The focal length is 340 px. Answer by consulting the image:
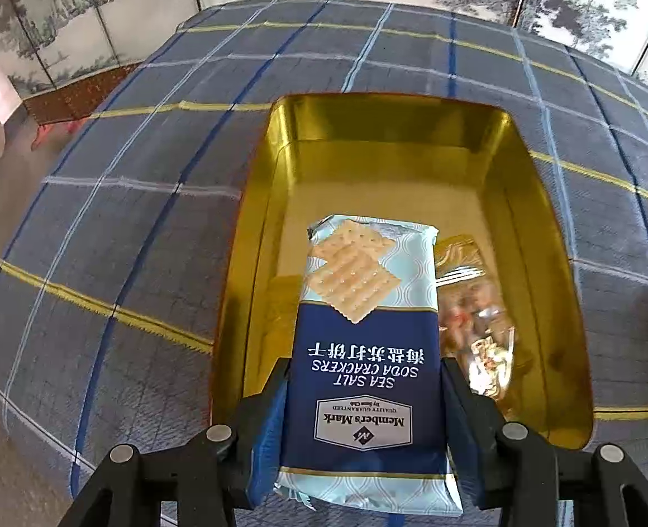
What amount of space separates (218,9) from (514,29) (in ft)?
1.71

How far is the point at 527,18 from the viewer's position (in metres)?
0.67

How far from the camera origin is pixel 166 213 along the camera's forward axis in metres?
0.25

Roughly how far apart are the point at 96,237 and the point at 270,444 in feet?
0.82

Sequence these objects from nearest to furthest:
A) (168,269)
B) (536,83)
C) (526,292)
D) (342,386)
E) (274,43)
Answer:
1. (342,386)
2. (526,292)
3. (168,269)
4. (536,83)
5. (274,43)

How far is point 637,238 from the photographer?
20.6 cm

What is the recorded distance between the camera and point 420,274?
0.13 metres

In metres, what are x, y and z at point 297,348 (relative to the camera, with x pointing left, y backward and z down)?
(0.009, -0.111, 0.028)

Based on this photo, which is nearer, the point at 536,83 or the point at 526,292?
the point at 526,292

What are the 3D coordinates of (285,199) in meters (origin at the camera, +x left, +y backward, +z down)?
(0.028, -0.241, -0.045)

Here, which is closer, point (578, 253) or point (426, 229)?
point (426, 229)

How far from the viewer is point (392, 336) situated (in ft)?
0.36

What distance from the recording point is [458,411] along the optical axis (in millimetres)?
81

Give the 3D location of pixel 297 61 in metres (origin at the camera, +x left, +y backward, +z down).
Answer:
(0.037, -0.345, -0.230)

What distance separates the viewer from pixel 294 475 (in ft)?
0.28

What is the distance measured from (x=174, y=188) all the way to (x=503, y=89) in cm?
34.6

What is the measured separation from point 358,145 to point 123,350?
0.23m

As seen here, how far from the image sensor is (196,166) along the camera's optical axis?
268mm

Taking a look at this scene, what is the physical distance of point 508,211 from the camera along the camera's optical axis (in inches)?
8.80

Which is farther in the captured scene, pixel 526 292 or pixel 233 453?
pixel 526 292

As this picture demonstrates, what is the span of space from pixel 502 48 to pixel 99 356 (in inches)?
22.16

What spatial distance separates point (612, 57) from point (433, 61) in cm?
94.6

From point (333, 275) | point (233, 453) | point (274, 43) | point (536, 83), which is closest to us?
point (233, 453)
